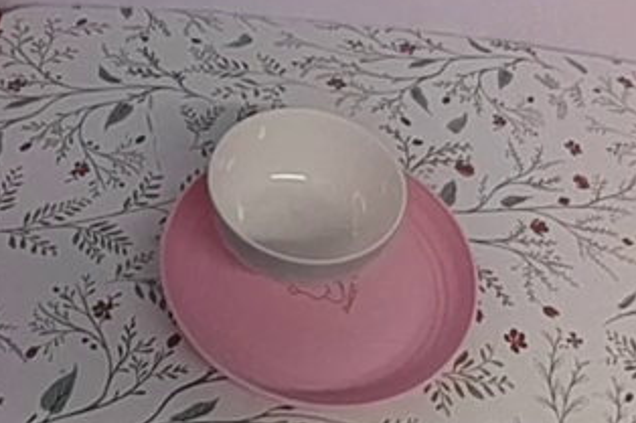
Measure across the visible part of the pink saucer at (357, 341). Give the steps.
Actual size ≈ 19.3 cm
Edges: (167, 292), (474, 292)
Size in pixels = 474 - 167 = 307 px
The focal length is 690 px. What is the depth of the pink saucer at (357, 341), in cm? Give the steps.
Depth = focal length × actual size / size in pixels = 690 × 19.3 / 307 = 43.4 cm
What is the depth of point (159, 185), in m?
0.47
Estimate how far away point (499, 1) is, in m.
0.61
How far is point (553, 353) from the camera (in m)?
0.43
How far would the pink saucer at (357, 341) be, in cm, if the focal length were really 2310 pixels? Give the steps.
Depth = focal length × actual size / size in pixels = 2310 × 19.3 / 307 = 145.2 cm
